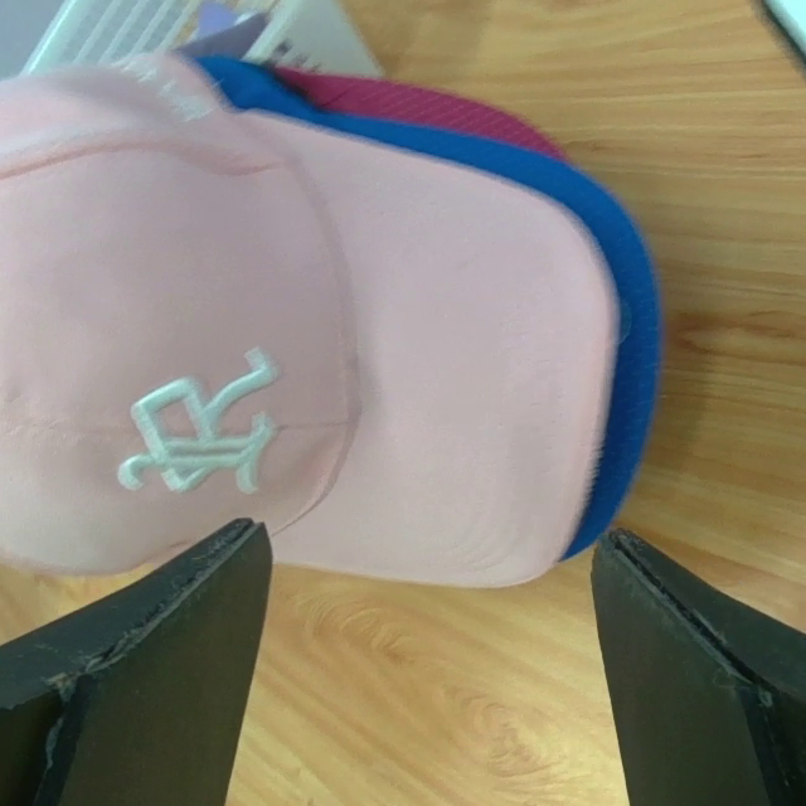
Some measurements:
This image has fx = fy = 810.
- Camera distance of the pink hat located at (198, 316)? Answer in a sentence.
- Measured from the camera, the pink hat located at (198, 316) is 22.3 centimeters away.
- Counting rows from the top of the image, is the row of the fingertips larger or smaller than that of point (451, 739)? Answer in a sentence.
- The row number is smaller for the fingertips.
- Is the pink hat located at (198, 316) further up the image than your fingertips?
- Yes.
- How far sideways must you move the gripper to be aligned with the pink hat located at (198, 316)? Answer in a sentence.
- In the left-right direction, the pink hat located at (198, 316) is displaced from the claw by 6.2 centimeters left.
